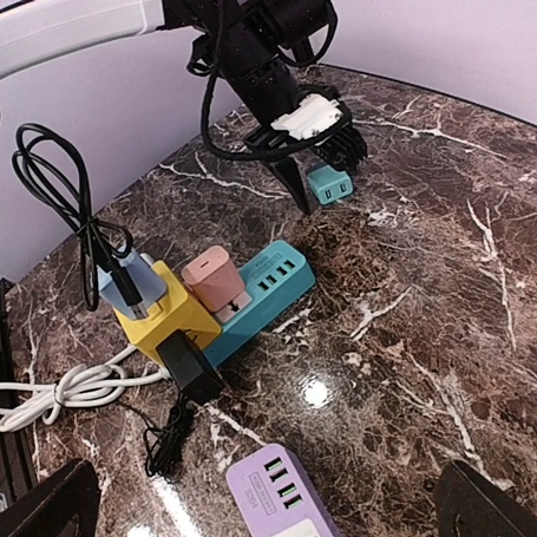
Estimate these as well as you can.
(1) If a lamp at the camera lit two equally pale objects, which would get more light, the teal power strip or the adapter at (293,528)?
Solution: the adapter
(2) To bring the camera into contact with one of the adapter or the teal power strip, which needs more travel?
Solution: the teal power strip
